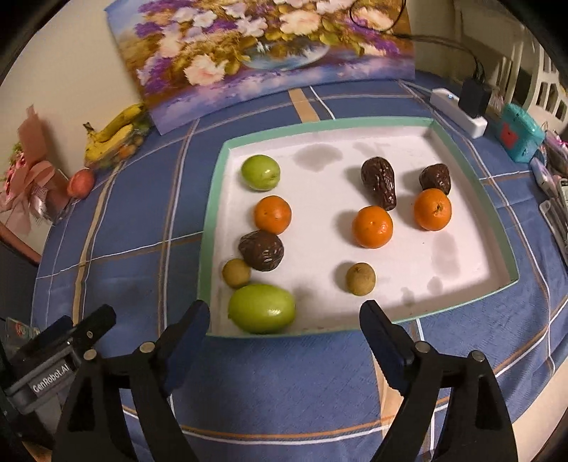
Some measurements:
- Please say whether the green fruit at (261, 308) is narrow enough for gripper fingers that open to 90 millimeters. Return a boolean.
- true
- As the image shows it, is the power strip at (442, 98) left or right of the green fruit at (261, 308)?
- right
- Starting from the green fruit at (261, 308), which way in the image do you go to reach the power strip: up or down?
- up
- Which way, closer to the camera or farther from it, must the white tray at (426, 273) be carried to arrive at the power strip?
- farther
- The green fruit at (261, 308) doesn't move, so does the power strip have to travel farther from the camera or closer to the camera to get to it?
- closer
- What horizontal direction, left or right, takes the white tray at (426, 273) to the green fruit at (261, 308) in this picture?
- left
